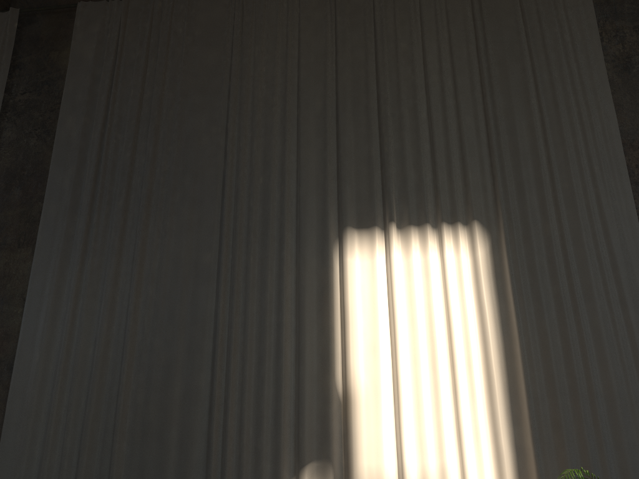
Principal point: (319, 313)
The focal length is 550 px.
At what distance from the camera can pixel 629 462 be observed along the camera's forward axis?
5.78 m

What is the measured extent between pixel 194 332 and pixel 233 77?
381 cm

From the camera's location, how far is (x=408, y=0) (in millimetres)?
8003

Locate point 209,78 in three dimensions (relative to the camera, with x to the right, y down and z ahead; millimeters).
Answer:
(-1599, -3419, 7963)

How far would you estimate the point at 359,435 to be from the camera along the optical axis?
6133 mm

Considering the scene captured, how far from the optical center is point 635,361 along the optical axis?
6.10 m

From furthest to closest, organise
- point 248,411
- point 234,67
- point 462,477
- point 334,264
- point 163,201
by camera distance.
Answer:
point 234,67, point 163,201, point 334,264, point 248,411, point 462,477

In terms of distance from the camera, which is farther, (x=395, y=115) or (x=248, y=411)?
(x=395, y=115)

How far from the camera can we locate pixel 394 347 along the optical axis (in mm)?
6425

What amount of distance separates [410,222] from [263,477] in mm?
3550

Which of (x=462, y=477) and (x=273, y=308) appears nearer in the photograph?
(x=462, y=477)

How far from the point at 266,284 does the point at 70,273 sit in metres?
2.68

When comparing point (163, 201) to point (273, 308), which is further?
point (163, 201)

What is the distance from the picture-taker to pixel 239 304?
22.4 feet

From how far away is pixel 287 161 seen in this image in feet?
24.0

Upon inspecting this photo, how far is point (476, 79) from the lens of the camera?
7469mm

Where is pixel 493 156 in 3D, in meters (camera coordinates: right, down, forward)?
(2.23, -2.02, 7.02)

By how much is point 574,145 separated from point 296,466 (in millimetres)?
5292

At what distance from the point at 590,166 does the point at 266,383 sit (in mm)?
4869

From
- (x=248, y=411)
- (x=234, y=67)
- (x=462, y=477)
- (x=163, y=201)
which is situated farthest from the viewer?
(x=234, y=67)

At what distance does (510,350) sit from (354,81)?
4281 millimetres

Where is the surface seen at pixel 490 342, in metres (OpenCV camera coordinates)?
(1.95, 0.33, 6.28)

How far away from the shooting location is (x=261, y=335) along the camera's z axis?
21.8 ft
